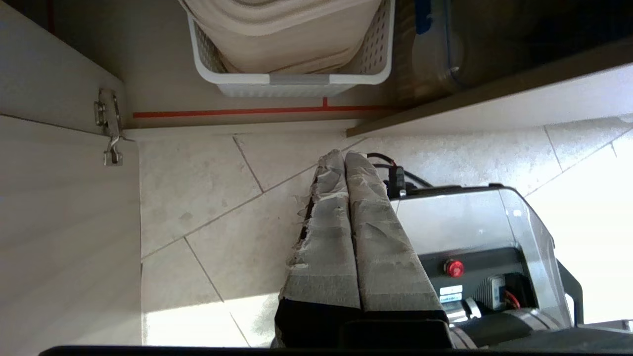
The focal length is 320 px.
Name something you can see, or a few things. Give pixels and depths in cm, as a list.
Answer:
- white perforated basket (292, 79): 41.4 cm

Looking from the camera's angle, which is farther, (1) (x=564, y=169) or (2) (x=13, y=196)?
(1) (x=564, y=169)

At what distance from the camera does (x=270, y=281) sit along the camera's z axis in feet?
2.302

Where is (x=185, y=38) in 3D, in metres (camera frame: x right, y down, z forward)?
(-0.241, -0.258, 0.567)

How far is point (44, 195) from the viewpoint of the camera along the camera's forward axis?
30.3 centimetres

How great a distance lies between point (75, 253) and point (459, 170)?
76.2 cm

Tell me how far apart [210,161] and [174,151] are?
0.072 meters

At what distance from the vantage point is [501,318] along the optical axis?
1.475 feet

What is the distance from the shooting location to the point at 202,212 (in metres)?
0.660

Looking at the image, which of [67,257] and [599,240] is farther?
[599,240]

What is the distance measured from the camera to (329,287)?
0.231 feet

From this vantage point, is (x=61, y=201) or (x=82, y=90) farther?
(x=82, y=90)

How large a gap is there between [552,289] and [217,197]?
641 mm

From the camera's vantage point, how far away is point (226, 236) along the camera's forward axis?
0.674m

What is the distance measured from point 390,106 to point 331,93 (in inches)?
5.87

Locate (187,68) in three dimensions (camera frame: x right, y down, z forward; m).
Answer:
(-0.238, -0.203, 0.569)

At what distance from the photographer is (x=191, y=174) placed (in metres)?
0.650

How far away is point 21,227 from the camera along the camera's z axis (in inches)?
10.74
